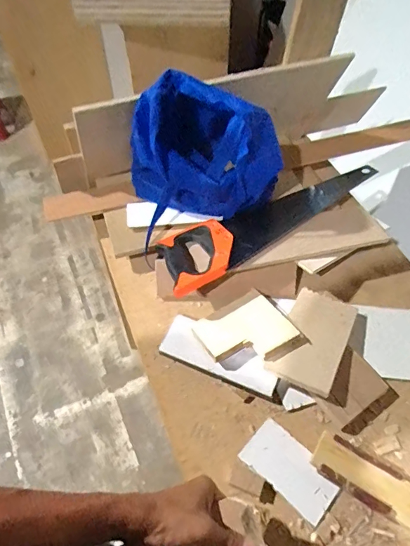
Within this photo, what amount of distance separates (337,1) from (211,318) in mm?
604

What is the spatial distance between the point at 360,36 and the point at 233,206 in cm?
80.5

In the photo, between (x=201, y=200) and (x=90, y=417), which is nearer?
(x=201, y=200)

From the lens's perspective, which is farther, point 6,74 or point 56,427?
point 6,74

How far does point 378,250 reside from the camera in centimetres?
78.2

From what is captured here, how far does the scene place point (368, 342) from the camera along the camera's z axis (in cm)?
67.6

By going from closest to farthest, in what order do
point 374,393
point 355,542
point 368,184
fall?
point 355,542 < point 374,393 < point 368,184

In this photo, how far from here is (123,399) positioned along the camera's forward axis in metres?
1.42

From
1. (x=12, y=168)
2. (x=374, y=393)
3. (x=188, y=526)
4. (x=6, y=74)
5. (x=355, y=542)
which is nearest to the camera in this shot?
(x=188, y=526)

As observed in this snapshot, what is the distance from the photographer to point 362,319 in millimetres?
694

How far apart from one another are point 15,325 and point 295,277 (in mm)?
1239

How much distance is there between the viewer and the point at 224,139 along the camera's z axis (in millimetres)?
611

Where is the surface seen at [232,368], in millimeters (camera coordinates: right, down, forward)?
(42, 148, 632)

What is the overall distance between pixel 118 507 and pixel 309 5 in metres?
0.80

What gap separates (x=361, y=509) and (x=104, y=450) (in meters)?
0.99

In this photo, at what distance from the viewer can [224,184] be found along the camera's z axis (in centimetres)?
68.1

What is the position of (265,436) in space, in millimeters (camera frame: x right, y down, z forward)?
(87, 236, 592)

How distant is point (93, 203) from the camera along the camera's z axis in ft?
2.49

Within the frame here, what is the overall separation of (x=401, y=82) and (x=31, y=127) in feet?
5.36

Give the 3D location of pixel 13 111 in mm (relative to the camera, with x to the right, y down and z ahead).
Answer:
(-900, -758, 1929)

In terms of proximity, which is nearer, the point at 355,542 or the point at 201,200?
the point at 355,542

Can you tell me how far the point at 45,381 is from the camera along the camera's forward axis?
1.44m

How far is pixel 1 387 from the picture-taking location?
1.43m
